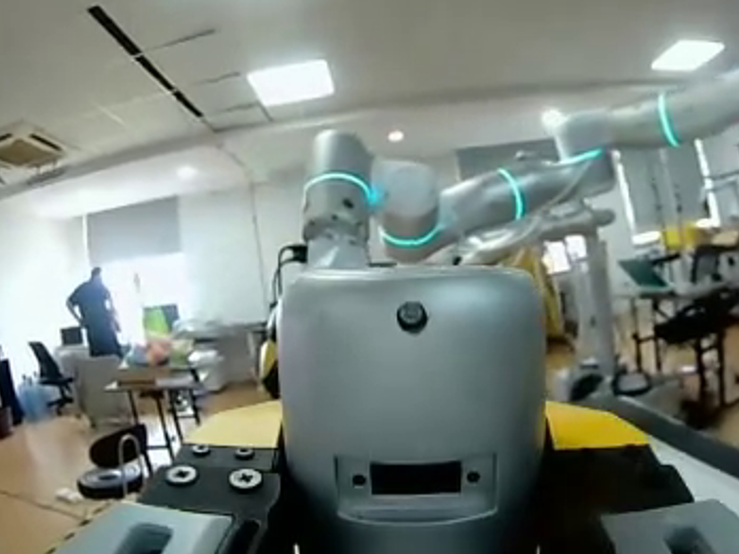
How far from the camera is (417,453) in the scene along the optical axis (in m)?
0.077

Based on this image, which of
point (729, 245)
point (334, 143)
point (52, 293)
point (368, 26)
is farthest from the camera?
point (52, 293)

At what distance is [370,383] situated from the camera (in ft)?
0.255

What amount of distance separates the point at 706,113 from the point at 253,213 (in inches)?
193.16

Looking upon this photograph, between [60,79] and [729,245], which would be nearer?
[60,79]

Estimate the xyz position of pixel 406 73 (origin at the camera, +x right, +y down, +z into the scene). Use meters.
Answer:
(0.274, -1.618, 3.314)

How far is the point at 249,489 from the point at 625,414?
0.810m

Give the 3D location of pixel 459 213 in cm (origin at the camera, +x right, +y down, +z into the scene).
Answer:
(14.9, -10.5, 73.0)

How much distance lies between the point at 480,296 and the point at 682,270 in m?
4.560

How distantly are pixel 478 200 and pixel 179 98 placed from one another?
10.185 feet

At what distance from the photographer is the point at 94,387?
12.265 ft

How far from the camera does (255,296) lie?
505.8 cm

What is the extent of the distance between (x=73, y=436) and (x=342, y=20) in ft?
13.511

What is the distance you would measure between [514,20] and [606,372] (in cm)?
234.8

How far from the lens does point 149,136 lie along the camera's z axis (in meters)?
3.685

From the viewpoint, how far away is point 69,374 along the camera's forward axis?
450.2 cm

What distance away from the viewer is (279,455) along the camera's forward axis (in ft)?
0.280

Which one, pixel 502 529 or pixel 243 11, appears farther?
pixel 243 11

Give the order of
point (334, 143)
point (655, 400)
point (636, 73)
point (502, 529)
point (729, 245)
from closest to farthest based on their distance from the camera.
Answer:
point (502, 529) < point (334, 143) < point (655, 400) < point (729, 245) < point (636, 73)

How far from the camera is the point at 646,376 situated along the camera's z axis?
1.932 meters

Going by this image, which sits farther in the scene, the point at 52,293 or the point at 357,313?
the point at 52,293

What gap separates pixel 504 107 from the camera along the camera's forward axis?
405.5 cm

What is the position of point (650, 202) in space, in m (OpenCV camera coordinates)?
(3.326, -0.802, 4.540)
